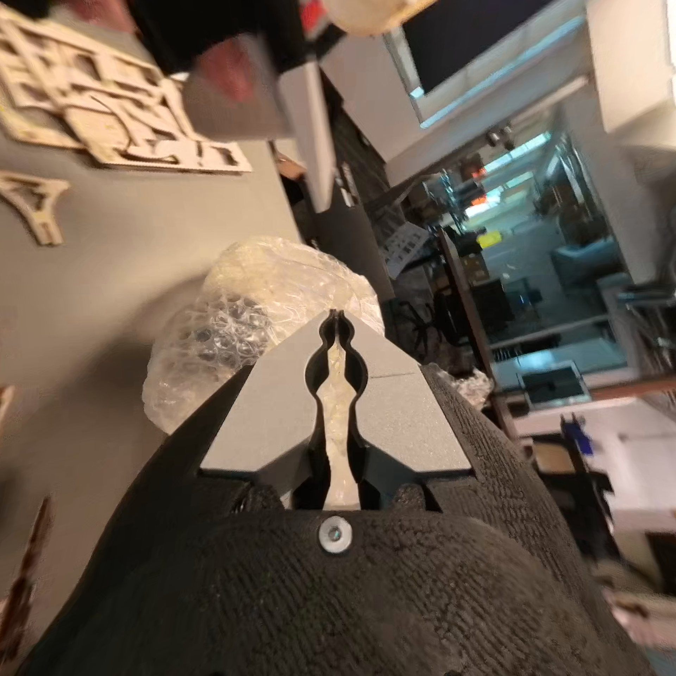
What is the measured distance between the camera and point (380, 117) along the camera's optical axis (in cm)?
382.7

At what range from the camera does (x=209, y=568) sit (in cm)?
4.6

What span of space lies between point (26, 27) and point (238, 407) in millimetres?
287

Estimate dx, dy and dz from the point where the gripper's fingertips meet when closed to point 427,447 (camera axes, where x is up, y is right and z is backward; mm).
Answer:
(-40, 22, 84)

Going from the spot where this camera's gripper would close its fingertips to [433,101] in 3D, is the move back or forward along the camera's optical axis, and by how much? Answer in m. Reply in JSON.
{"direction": "forward", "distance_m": 3.749}

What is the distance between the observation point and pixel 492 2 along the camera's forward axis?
1.337 meters

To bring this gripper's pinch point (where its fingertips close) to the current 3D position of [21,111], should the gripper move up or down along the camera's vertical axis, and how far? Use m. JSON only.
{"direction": "up", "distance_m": 0.118}

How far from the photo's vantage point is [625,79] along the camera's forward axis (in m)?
0.418

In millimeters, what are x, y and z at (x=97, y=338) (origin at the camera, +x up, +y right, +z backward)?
(0, -138, -163)

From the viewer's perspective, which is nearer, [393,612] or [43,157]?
[393,612]

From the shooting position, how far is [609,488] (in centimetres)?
332.5

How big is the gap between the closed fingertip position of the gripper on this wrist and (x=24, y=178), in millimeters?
186

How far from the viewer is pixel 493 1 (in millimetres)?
1333

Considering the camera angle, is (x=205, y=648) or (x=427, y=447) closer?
(x=205, y=648)

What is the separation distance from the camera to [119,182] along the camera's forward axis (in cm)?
20.2

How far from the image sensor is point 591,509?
1464 mm

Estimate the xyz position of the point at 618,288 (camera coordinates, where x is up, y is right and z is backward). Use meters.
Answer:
(0.750, 4.286, -4.329)

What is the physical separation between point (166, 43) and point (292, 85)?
1.81 inches

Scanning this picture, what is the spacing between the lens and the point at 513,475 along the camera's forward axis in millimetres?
63

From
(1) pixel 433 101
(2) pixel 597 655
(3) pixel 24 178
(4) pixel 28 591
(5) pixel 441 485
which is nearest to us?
(2) pixel 597 655

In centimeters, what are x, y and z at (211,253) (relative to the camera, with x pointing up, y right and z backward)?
(7.5, -11.2, -25.3)

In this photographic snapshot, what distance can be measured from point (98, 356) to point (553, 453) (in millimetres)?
2715

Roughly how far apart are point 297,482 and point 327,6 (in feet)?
1.250

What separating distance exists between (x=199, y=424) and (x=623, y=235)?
207.82 inches

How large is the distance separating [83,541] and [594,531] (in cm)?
216.2

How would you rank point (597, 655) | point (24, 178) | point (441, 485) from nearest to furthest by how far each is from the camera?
1. point (597, 655)
2. point (441, 485)
3. point (24, 178)

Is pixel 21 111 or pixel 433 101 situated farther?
pixel 433 101
